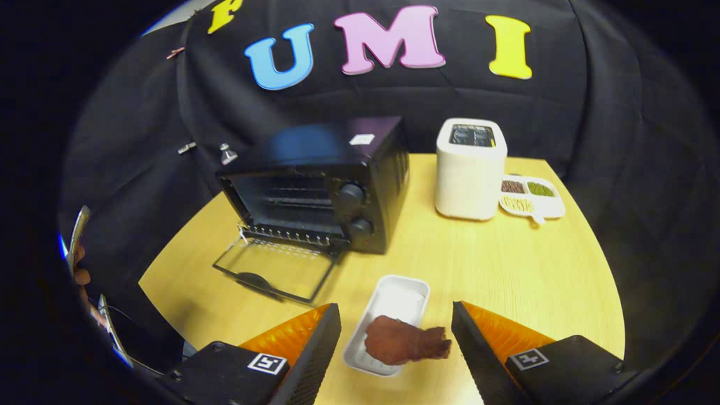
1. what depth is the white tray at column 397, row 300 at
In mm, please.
~282 mm
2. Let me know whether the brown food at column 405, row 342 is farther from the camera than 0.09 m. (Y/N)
Y
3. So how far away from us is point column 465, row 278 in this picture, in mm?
~300 mm
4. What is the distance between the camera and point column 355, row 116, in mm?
~781 mm
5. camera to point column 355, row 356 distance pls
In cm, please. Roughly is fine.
~22 cm
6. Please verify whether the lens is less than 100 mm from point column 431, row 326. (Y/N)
N
